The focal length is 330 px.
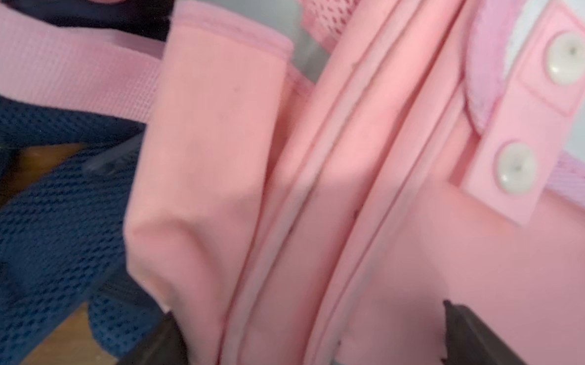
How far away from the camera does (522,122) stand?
0.090 m

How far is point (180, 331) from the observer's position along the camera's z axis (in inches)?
3.61

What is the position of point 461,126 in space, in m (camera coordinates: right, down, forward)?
(0.048, -0.015, 0.093)

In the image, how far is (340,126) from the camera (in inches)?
3.56

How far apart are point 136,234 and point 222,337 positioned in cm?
3.7

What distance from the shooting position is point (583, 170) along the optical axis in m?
0.096

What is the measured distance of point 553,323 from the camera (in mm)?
110

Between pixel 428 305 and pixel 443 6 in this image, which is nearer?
pixel 443 6

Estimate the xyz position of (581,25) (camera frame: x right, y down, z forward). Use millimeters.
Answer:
(81, -41, 87)

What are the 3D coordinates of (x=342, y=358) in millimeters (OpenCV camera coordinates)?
(15, 49, 108)

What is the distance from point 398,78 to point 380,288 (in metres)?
0.058

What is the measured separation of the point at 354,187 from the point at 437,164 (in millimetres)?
25

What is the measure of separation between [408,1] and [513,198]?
0.191 feet

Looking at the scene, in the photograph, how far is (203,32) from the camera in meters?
0.080

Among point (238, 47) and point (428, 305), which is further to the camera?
point (428, 305)

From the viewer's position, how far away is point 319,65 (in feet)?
0.320

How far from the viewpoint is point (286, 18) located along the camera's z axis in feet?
0.274

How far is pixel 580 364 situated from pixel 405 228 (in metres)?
0.072

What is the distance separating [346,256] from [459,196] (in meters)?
0.037

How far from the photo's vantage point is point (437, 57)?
0.088 metres
